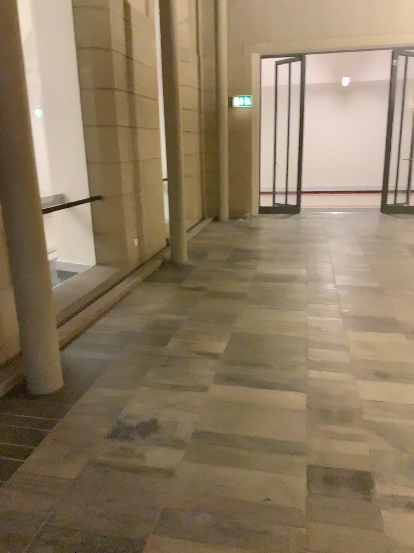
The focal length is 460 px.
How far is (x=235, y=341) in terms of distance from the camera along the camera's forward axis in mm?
3588

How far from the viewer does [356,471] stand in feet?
7.07

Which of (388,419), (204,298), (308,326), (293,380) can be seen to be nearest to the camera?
(388,419)

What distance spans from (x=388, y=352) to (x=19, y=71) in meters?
3.01

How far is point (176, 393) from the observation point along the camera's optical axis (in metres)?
2.87

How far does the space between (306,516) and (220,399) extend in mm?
977

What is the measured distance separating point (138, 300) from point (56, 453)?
231 centimetres

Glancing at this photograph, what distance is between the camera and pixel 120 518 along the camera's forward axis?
6.24 feet

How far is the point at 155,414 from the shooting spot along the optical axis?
2643 millimetres

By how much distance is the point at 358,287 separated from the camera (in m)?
4.80

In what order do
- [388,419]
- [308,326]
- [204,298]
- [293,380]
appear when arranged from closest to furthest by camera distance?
[388,419] < [293,380] < [308,326] < [204,298]

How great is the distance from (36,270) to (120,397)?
0.92 m

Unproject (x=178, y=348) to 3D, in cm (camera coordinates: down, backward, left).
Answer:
(59, -349, 21)

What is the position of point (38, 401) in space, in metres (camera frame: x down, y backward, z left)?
(0.80, -2.80, 1.02)

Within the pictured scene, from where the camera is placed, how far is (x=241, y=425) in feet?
8.30

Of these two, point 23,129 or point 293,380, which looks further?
point 293,380

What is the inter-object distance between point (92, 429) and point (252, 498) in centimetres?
97

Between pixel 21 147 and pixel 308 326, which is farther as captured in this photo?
pixel 308 326

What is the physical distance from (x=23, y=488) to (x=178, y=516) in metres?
0.73

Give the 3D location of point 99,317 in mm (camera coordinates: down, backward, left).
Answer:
(418, -4090, 950)

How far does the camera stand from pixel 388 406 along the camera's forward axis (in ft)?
8.75

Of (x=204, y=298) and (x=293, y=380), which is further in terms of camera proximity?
(x=204, y=298)

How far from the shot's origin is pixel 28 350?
2.89 meters
